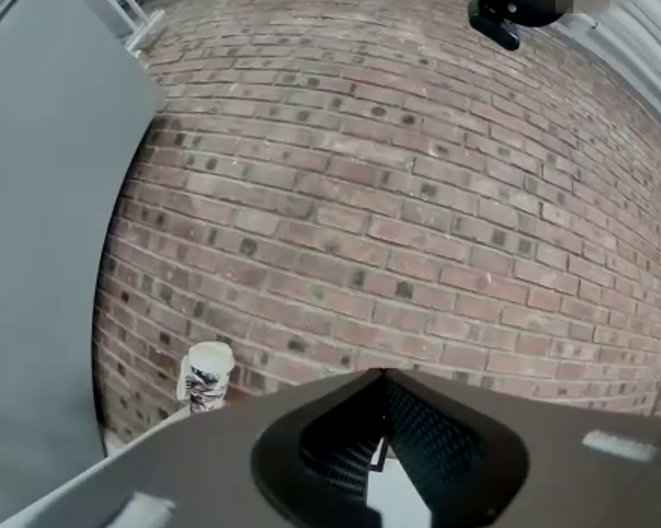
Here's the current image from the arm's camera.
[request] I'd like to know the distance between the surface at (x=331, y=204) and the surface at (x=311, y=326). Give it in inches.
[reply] 10.4 in
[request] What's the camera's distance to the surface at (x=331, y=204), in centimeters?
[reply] 49.1 cm
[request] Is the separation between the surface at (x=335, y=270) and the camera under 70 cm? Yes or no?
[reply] Yes
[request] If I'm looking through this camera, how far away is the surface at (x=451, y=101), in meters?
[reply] 0.465 m
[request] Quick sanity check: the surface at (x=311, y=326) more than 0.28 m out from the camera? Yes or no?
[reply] Yes
